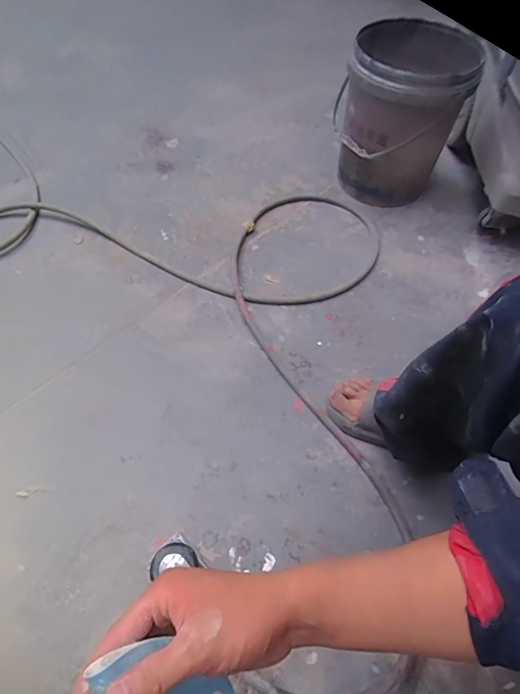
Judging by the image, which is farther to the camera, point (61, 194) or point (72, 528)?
point (61, 194)

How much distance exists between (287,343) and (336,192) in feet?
1.775

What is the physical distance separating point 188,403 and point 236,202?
600 mm

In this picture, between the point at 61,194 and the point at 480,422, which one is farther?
the point at 61,194

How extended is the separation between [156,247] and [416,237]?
68.8cm

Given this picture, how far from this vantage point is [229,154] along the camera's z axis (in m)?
1.245

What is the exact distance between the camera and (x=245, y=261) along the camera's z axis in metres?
1.009

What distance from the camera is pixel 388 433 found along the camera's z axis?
62.0 cm

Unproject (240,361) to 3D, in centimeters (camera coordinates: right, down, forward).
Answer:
(-4.2, 3.1, 85.8)

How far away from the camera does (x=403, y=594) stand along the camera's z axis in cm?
30.6

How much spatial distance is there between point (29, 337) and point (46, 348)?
0.050 m

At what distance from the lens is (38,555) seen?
660 millimetres

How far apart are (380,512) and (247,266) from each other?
0.611 meters

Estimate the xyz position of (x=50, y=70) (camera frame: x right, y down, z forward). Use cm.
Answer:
(-76.5, -100.7, 150.0)

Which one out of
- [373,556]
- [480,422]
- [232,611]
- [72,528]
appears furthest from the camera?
[72,528]

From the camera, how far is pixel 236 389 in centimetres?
82.5

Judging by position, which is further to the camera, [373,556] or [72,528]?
[72,528]

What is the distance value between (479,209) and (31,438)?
4.025ft

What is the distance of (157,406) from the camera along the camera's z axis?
0.801m

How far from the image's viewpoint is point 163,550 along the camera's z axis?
23.28 inches

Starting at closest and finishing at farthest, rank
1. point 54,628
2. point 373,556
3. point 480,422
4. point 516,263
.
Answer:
point 373,556
point 480,422
point 54,628
point 516,263

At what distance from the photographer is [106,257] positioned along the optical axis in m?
0.993

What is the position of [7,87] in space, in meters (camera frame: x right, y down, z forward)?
(-0.888, -0.914, 1.446)
